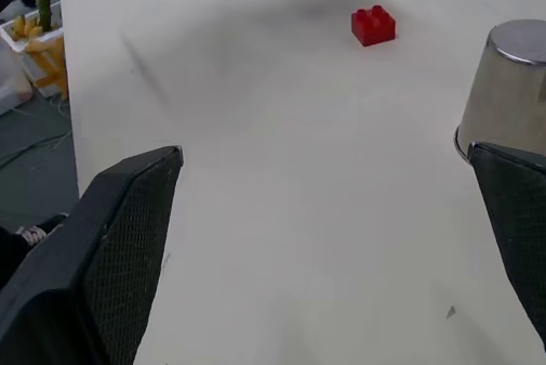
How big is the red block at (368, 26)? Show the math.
Physical size ≈ 3.9 cm
Edges: (351, 31), (394, 19)
Size in the image = sqrt((394 - 351)^2 + (31 - 19)^2) = 45 px
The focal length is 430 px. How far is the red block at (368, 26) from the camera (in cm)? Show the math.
Distance from the camera = focal length * physical size / size in the image = 430 * 3.9 / 45 = 37.3 cm
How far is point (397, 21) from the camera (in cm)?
41.1
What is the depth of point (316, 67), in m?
0.37
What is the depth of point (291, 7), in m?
0.45
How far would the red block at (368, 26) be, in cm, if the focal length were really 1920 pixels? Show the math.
Distance from the camera = focal length * physical size / size in the image = 1920 * 3.9 / 45 = 166.4 cm
